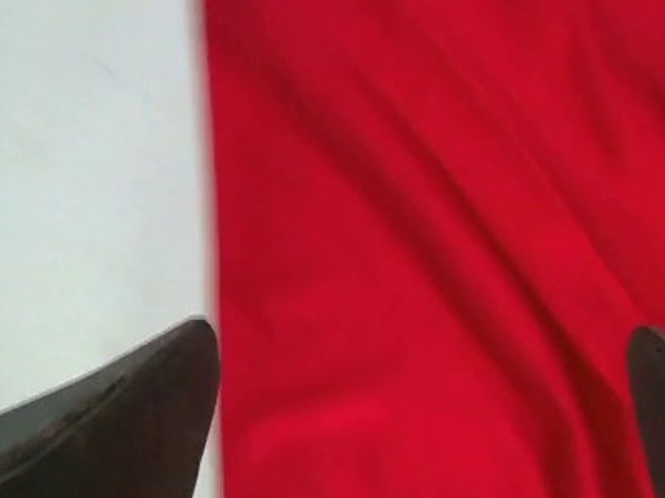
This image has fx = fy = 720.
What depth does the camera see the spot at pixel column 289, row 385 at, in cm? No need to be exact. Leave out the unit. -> 35
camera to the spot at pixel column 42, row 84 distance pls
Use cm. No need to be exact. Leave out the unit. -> 33
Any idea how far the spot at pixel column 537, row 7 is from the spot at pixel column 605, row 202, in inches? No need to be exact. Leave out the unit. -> 4
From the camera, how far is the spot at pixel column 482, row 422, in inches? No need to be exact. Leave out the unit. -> 13
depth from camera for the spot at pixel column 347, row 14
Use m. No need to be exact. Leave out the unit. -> 0.32
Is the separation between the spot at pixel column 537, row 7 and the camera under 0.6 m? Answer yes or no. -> yes
